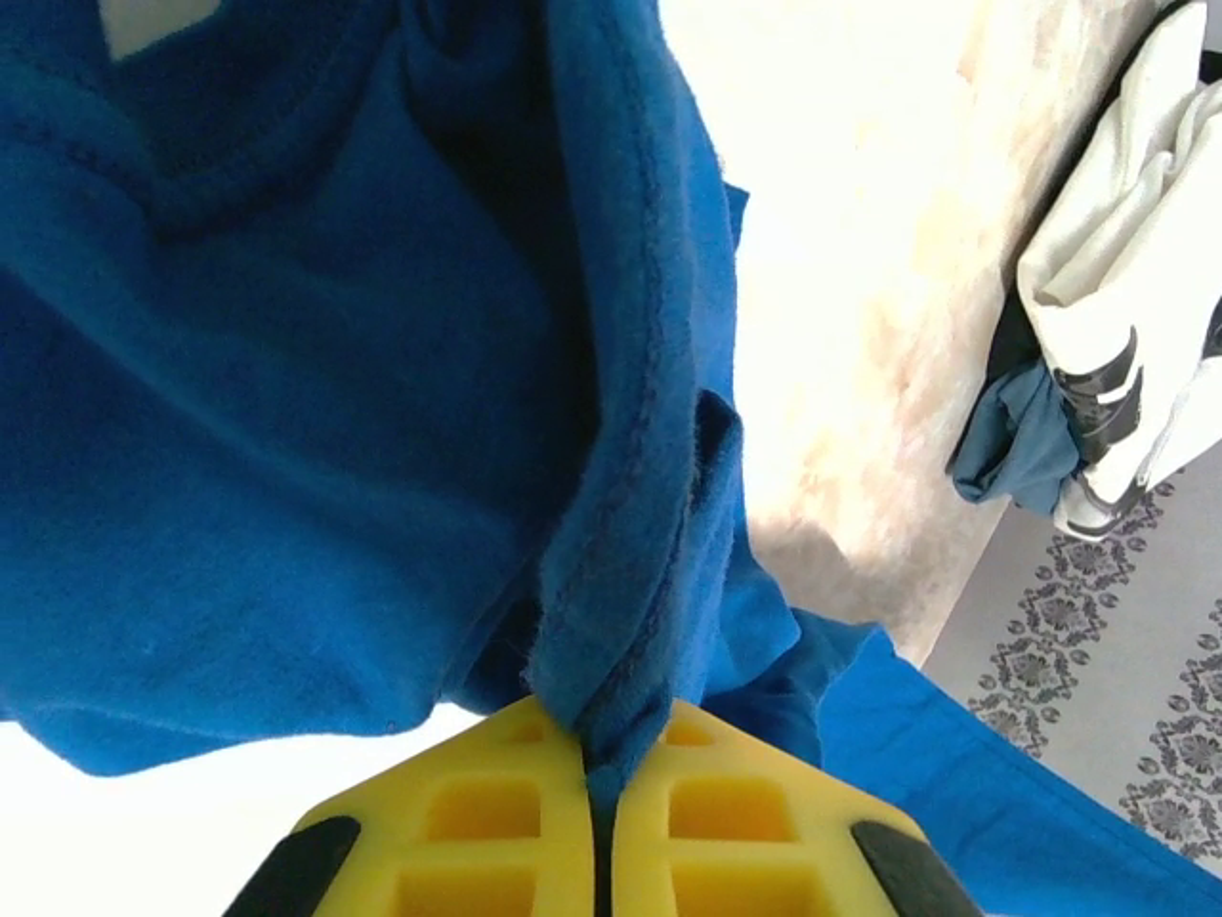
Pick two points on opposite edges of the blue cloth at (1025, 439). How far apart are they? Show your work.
Actual size ≈ 7.4 cm
Edge pixels: (970, 417), (1080, 462)
Apparent size = √((1080 - 970)² + (462 - 417)²) = 119 px
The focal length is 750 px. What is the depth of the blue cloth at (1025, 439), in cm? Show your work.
Distance = focal length × actual size / apparent size = 750 × 7.4 / 119 = 46.6 cm
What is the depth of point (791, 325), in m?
0.264
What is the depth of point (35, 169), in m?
0.090
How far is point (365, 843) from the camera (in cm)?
6.1
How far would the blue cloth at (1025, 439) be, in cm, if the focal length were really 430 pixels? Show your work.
Distance = focal length × actual size / apparent size = 430 × 7.4 / 119 = 26.7 cm
